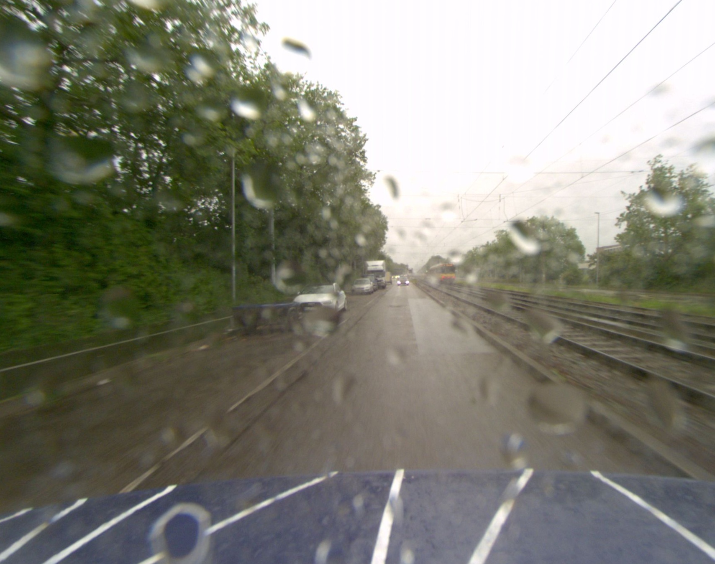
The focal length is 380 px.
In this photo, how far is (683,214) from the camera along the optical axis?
32.6 metres

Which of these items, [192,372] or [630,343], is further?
[630,343]

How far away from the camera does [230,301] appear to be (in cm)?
1946

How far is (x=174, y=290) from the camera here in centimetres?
1547

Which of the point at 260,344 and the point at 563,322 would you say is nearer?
the point at 260,344

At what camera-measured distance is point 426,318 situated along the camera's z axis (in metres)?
14.5

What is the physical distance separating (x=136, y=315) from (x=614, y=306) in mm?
18223

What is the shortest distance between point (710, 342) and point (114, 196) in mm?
19591

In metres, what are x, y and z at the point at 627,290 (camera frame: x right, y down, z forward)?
(30.97, 1.01, 40.20)

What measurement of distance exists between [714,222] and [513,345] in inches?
1533

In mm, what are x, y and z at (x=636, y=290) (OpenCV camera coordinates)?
(31201, 985, 39005)

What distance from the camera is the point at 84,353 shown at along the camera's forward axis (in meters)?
10.4

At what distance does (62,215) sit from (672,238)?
1652 inches

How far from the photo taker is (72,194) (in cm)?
1185

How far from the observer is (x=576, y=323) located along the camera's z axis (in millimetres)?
11594

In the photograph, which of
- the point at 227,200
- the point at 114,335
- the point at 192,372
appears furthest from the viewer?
the point at 227,200

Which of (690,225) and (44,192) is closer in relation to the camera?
(44,192)

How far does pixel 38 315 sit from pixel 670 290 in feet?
151

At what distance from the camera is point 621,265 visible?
4438cm

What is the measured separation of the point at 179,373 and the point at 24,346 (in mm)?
4075

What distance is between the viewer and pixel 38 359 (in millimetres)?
9323

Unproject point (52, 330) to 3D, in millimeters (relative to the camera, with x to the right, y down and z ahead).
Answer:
(-6928, 1126, 9693)

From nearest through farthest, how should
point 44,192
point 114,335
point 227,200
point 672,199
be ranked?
1. point 44,192
2. point 114,335
3. point 227,200
4. point 672,199
